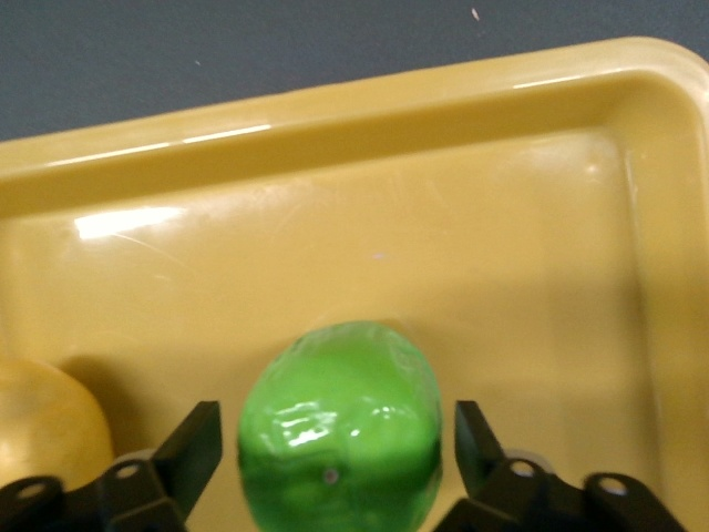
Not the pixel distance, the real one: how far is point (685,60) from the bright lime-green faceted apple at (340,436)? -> 17.2 cm
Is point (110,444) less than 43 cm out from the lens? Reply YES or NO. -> YES
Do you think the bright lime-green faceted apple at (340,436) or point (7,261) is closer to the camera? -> the bright lime-green faceted apple at (340,436)
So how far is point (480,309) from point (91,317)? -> 16.9 cm
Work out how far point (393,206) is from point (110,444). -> 15.4 cm
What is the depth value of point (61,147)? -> 16.4 cm
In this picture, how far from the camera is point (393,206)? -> 17.9 cm
